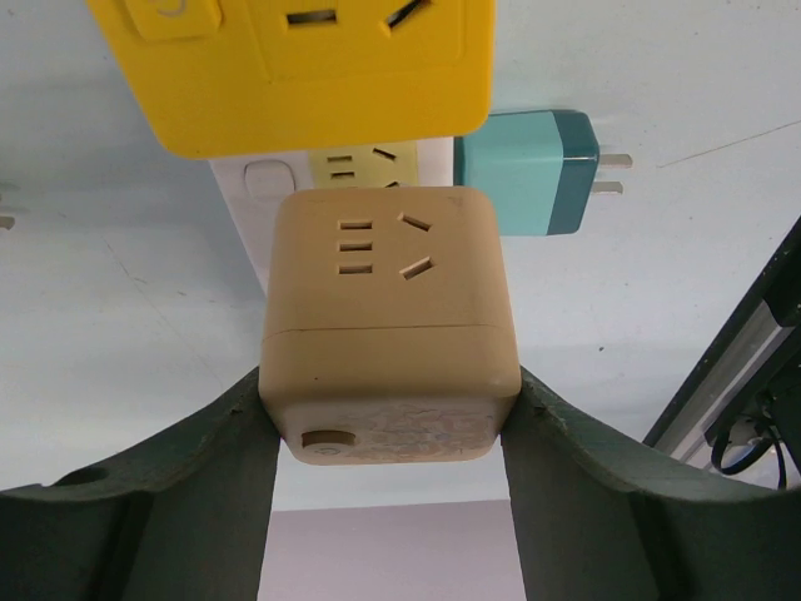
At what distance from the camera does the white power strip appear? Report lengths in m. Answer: About 0.187 m
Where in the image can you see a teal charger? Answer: (525,172)
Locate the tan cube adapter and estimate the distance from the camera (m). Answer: (387,313), 0.116 m
